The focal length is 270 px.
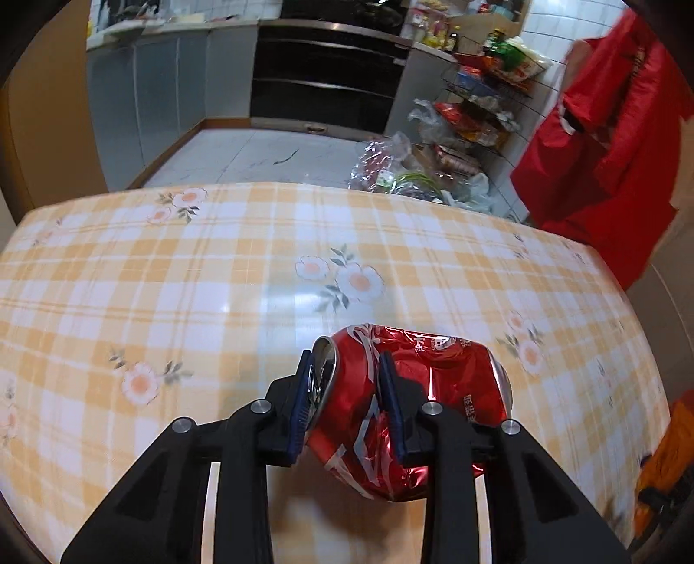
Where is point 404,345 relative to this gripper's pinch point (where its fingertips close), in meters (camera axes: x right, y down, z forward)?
(0.031, -0.005, 0.005)

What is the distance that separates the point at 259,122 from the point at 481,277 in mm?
1792

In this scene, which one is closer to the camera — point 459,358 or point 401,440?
point 401,440

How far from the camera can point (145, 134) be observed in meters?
0.807

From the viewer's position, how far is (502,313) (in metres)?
0.227

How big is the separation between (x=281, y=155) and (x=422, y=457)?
1516 millimetres

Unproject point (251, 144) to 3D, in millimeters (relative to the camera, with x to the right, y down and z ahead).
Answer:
(-558, -855, 1349)

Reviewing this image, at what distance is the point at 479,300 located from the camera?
230 millimetres

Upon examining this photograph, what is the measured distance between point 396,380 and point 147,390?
150 mm

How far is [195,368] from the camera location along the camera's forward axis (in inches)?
5.64

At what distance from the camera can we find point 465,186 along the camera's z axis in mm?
1124

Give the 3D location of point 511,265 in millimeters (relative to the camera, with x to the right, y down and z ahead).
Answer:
(202, -28, 279)

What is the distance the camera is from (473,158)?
3.763 ft

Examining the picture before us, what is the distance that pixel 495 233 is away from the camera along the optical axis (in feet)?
1.032

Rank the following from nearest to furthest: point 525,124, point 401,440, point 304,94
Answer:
point 401,440, point 525,124, point 304,94

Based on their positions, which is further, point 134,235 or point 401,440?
point 134,235

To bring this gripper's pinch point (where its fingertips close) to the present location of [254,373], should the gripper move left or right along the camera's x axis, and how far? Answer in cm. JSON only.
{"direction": "left", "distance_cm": 5.6}

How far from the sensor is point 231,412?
0.133 meters

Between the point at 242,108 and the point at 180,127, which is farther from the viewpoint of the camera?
the point at 242,108

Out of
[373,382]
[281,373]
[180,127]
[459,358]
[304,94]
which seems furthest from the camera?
[304,94]

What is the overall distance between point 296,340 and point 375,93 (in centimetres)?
174.3

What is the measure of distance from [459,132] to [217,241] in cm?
123.3

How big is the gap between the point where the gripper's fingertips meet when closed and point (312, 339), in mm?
49

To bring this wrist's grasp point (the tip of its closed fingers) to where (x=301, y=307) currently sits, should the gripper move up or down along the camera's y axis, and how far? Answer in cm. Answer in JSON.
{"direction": "up", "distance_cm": 2.1}

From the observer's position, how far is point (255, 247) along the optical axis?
0.214m

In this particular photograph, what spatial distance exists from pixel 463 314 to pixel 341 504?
17.5 centimetres

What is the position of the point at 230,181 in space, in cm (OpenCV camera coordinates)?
(-53.0, -49.2, 108.6)
